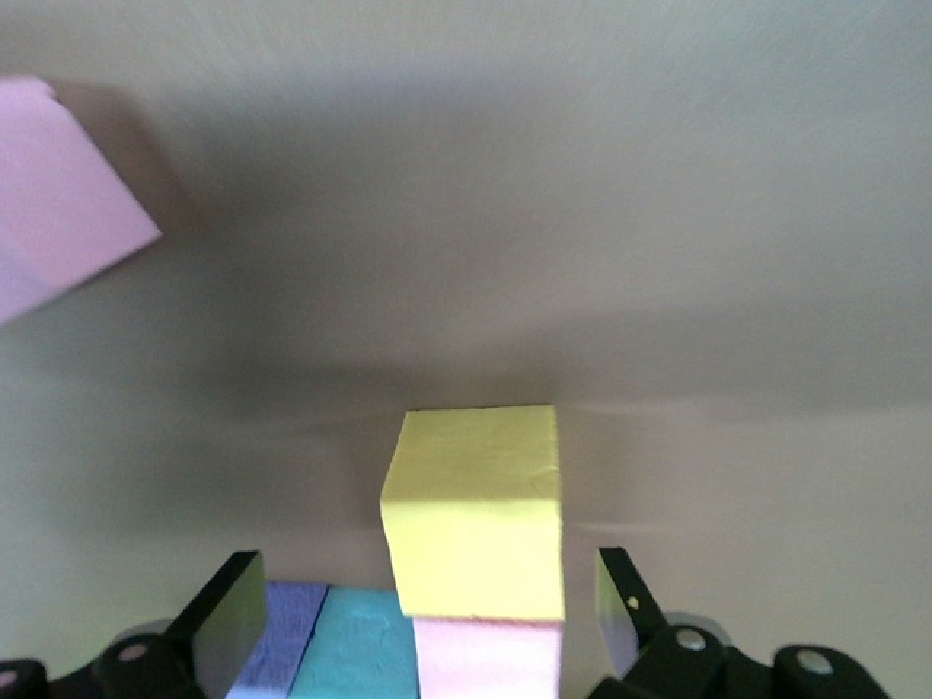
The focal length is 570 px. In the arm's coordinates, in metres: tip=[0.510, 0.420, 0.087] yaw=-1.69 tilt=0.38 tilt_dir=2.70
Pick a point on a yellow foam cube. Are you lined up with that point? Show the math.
Yellow foam cube: pixel (476, 513)
Where the gripper would land: (449, 481)
Error right in the picture ≈ 0.011 m
Error up in the picture ≈ -0.004 m
Picture right, in the arm's axes = (cos(yaw), sin(yaw)) = (cos(-1.69), sin(-1.69)) = (-0.119, -0.993)
Picture up, in the arm's axes = (-sin(yaw), cos(yaw)) = (0.993, -0.119)
Move = error right * picture right + error up * picture up = 0.011 * (-0.119, -0.993) + (-0.004) * (0.993, -0.119) = (-0.005, -0.010) m
Target = tip + move = (0.510, 0.420) + (-0.005, -0.010) = (0.505, 0.410) m
Distance to move = sqrt((-0.005)^2 + (-0.010)^2) = 0.011 m
Lined up (within 0.02 m)? 0.011 < 0.02, so yes
